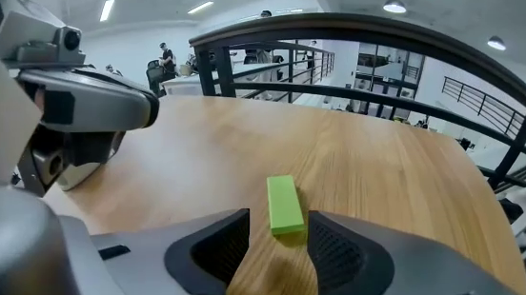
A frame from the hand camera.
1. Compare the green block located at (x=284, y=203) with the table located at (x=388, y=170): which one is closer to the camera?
The green block
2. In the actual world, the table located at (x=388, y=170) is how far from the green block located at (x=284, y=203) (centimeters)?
16.1 cm
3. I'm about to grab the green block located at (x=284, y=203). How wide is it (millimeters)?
29 mm
